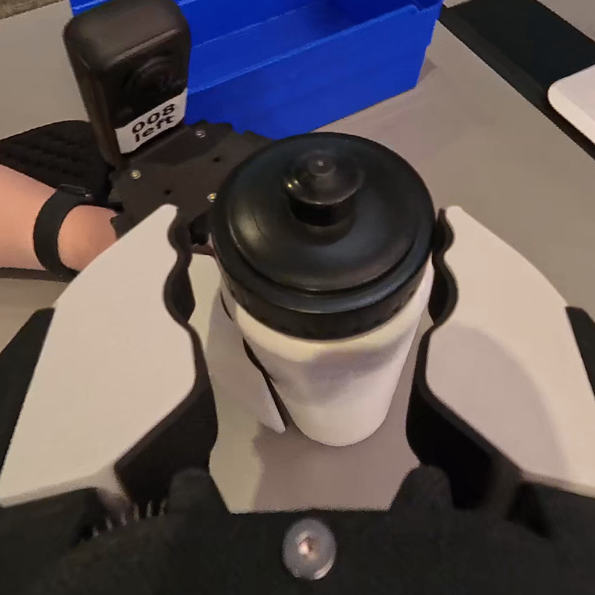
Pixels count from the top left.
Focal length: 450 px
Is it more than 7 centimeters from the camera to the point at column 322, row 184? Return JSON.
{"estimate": true}
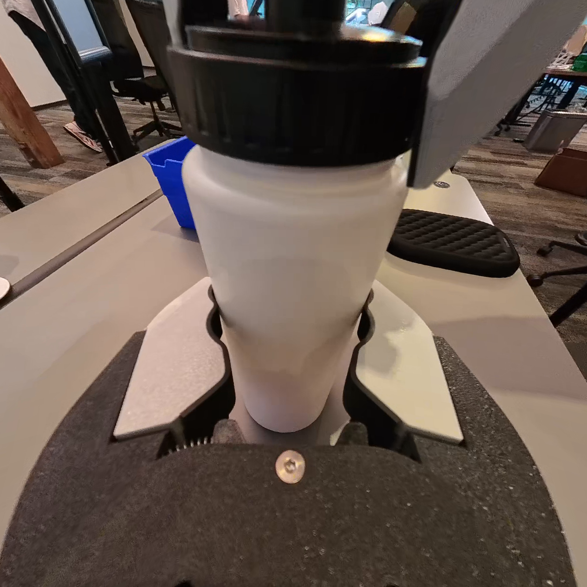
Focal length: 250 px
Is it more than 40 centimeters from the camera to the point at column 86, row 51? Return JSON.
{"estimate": true}
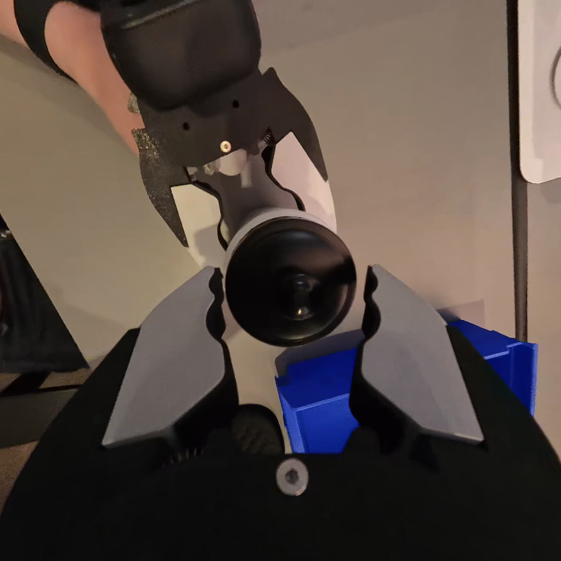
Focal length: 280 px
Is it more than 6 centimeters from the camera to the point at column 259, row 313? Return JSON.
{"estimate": true}
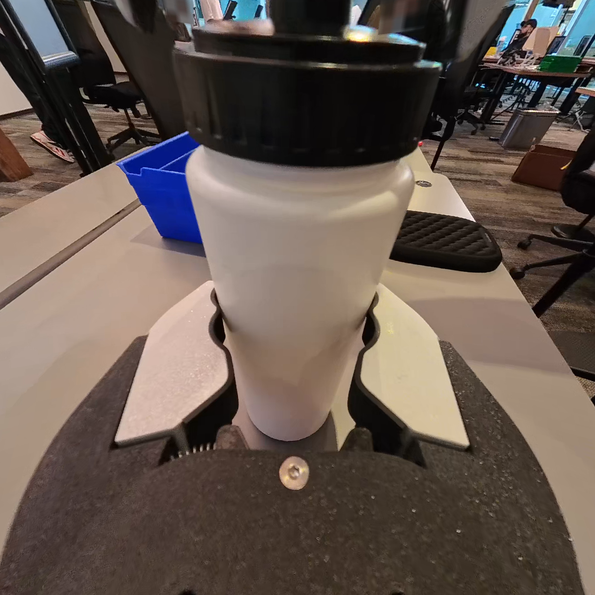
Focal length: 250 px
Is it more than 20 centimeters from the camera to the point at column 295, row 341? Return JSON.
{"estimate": false}
